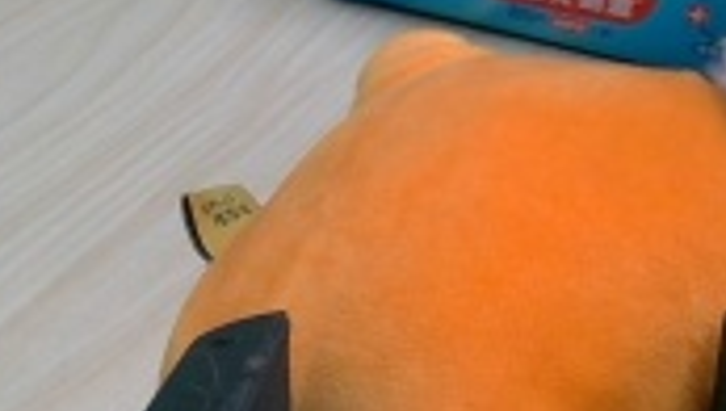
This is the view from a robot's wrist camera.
### Camera-wise, the point at (572, 106) or the point at (253, 106), which is closer?
the point at (572, 106)

### the depth at the point at (14, 207)? Round it.
26cm

### How far are the point at (383, 136) and the point at (69, 283) from each other? Round it.
15cm

### How far does the point at (69, 283) lie from the point of view of this shot? Round it.
24cm

### Let me know the depth of the point at (270, 56). Round it.
33cm

### The point at (23, 207) is how far from the point at (270, 56)? Round it.
10cm

